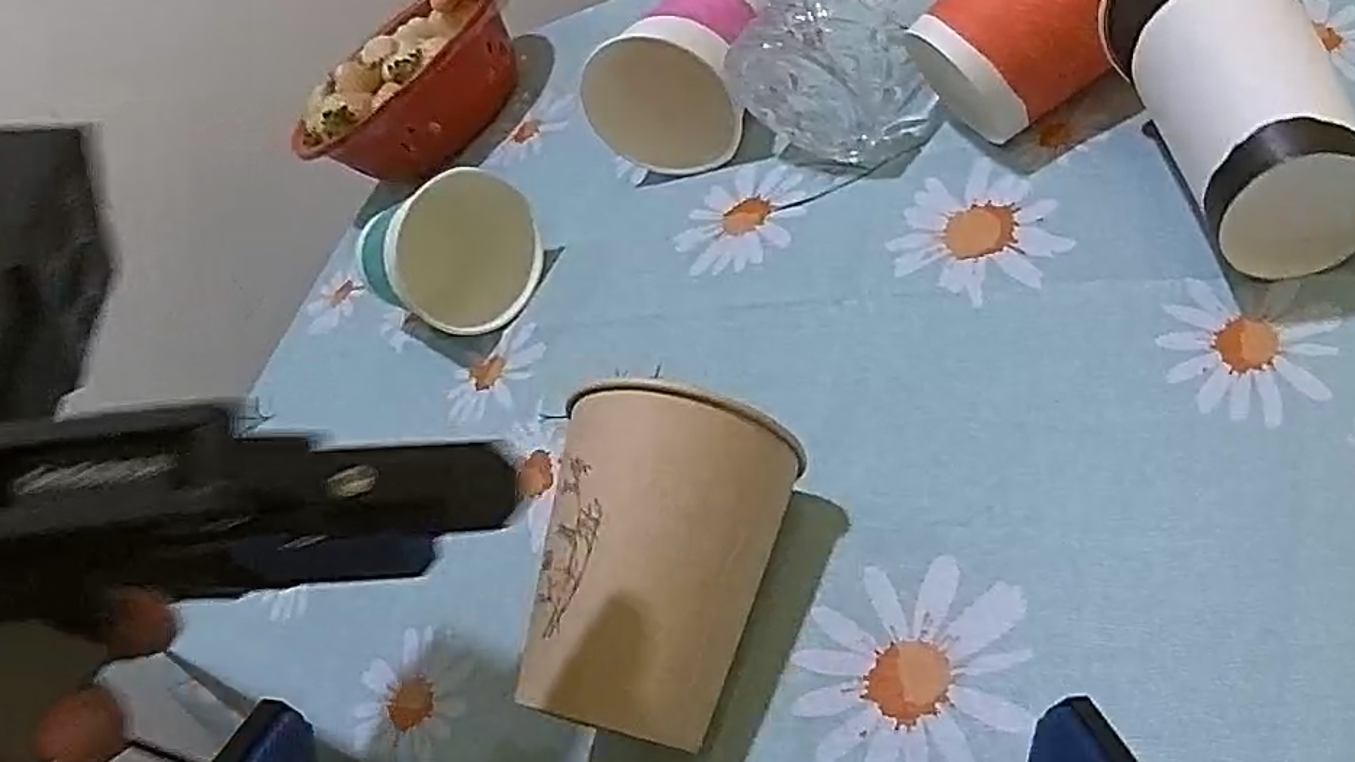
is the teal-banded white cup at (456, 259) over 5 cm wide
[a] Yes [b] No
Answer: a
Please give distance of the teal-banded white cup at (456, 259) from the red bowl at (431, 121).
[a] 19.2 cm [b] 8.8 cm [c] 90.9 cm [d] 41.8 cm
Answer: a
